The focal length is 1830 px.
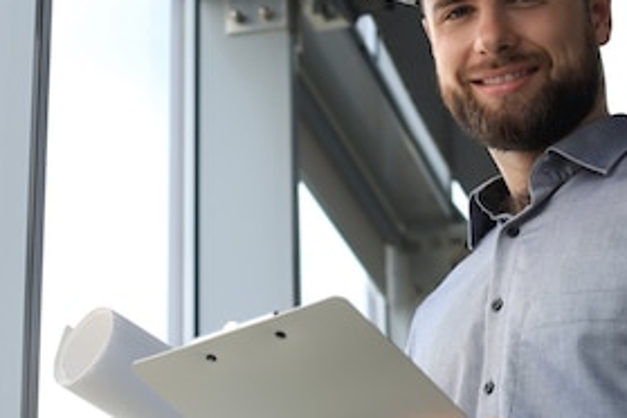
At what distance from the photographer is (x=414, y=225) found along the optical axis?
274 inches

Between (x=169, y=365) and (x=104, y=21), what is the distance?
2.16m

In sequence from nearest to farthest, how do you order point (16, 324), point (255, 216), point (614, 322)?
point (614, 322) < point (16, 324) < point (255, 216)

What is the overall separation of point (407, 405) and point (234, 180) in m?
3.06

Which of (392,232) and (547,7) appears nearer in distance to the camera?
(547,7)

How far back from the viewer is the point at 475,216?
210 centimetres

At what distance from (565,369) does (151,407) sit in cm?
40

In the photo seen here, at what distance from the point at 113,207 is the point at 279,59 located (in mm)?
1244

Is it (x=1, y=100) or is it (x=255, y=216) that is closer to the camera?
(x=1, y=100)

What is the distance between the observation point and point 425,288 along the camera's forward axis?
6.88m

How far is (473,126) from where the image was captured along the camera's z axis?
1.99m

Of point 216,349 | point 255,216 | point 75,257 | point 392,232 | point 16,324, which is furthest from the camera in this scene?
point 392,232

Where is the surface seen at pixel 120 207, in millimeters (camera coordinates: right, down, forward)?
(-377, -2, 3584)

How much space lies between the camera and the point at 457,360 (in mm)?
1941

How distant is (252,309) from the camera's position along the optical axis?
4.46 m

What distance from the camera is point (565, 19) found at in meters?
1.98

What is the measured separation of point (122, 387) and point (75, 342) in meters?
0.06

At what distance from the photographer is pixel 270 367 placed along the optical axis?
4.97ft

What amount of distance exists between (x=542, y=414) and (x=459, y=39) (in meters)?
0.45

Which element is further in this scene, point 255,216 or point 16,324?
point 255,216

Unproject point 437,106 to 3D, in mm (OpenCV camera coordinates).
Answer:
(374, -310, 5537)

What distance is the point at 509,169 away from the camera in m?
2.03

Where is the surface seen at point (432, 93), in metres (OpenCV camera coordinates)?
(0.35, -0.34, 5.37)
